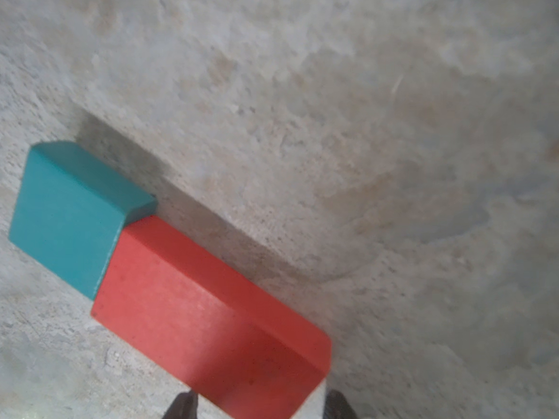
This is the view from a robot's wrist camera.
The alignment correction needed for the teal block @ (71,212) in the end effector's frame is 49 millimetres left and 52 millimetres up.
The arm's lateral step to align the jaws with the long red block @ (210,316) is 13 millimetres left.
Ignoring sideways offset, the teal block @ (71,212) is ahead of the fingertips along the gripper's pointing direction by 12 millimetres.
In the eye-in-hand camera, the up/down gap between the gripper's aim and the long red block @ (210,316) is 31 millimetres up.
